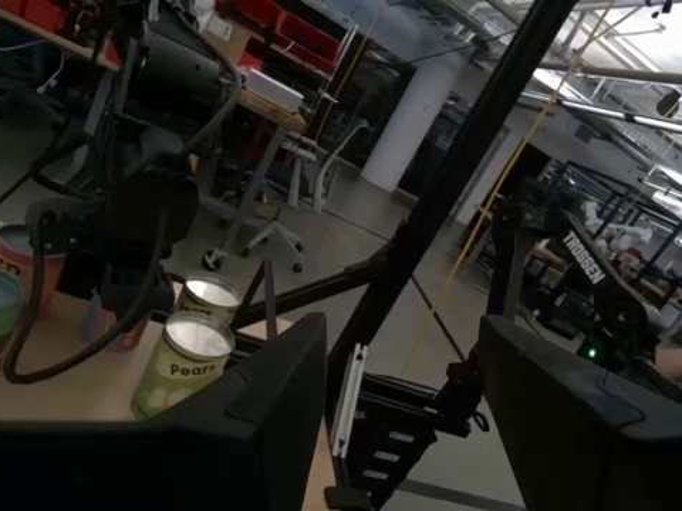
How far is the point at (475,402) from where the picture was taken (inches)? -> 29.8 inches
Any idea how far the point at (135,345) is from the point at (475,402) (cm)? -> 52.9 centimeters
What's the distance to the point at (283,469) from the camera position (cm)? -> 7.0 centimeters
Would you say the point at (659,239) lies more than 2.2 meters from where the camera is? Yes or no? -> Yes
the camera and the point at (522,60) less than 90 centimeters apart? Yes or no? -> Yes
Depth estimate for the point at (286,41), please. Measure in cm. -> 364.1 centimeters
